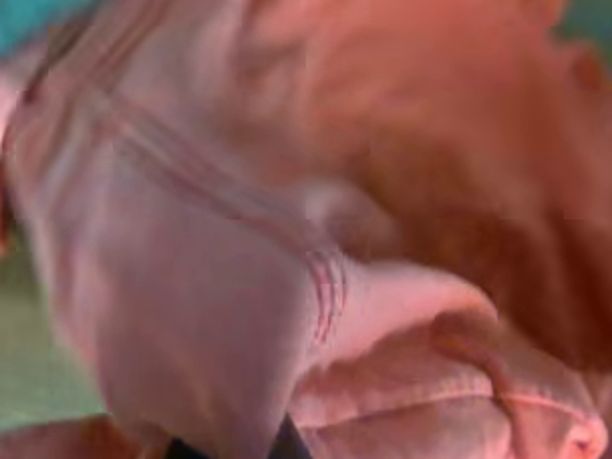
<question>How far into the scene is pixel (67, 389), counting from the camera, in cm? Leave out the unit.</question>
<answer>28.9</answer>
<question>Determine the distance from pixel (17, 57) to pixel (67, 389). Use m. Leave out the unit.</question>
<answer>0.153</answer>
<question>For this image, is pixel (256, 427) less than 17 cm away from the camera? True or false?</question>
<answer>true</answer>
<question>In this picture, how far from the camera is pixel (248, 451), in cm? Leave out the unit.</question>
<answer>7.5</answer>
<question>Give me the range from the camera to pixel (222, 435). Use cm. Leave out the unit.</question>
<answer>7.9</answer>
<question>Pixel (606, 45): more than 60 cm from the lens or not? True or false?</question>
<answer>false</answer>
